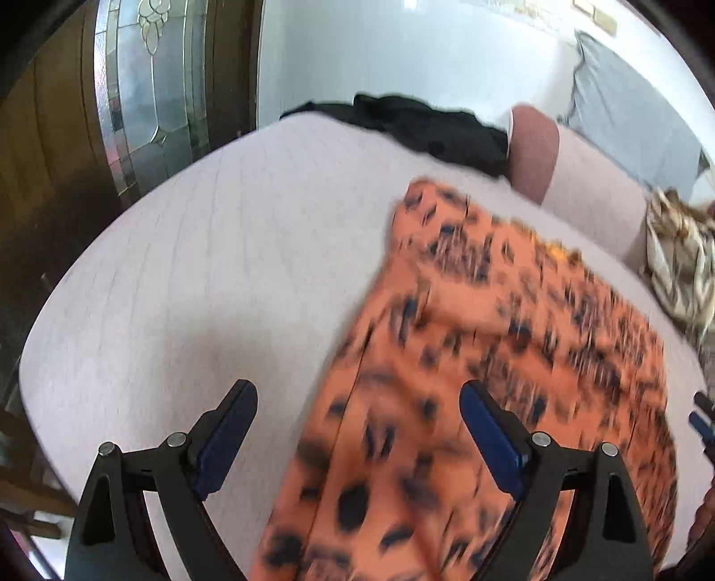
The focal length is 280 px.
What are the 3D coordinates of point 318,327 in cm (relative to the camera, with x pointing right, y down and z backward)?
(-2.7, 1.6, -19.5)

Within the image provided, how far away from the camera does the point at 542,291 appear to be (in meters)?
0.241

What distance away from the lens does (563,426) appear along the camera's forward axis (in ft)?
0.521

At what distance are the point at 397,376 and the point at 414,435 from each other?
3.9 cm

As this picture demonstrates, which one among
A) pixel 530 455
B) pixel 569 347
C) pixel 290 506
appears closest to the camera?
pixel 530 455

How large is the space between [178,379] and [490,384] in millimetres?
216

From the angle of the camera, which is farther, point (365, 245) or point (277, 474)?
point (365, 245)

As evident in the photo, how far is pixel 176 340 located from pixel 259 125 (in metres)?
1.013

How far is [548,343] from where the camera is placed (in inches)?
8.16

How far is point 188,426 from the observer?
0.437 ft

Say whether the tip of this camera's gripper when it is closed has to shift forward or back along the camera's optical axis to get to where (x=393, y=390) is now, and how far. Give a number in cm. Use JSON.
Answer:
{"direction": "forward", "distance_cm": 2.8}

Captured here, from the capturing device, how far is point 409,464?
0.436 ft

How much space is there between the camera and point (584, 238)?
0.448 meters

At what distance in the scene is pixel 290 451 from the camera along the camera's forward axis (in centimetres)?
13.8

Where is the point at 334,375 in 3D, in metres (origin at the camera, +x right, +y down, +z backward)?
(-0.013, 0.042, -0.162)

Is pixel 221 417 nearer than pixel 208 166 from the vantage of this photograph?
Yes

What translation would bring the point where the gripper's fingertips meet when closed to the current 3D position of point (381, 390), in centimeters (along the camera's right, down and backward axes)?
(1.5, 1.5, -2.5)

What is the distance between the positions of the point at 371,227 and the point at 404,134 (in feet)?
1.110

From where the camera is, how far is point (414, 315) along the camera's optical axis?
19.4 centimetres

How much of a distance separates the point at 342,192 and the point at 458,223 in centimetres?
15.1

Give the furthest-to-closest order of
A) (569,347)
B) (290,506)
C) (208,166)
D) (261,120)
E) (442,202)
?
(261,120) > (208,166) > (442,202) > (569,347) > (290,506)

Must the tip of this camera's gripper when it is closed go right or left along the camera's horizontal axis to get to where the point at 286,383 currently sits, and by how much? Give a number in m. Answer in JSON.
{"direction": "left", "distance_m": 0.043}

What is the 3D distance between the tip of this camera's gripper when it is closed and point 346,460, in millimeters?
49

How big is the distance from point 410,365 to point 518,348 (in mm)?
107

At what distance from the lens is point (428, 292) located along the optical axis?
208 mm

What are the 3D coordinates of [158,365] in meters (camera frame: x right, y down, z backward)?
(-0.139, 0.042, -0.153)
